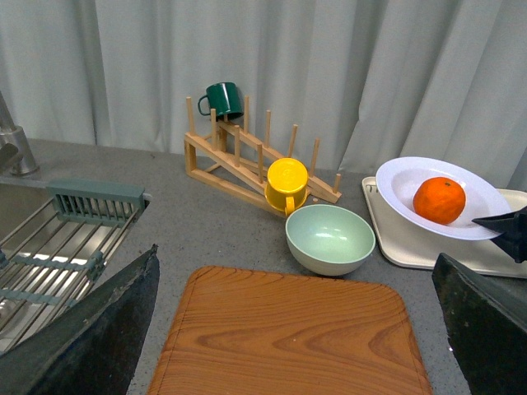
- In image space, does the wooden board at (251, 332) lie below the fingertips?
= yes
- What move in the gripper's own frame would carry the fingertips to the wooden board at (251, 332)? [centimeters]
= 2.4 left, 27.7 down, 19.3 forward
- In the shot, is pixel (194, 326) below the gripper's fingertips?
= yes
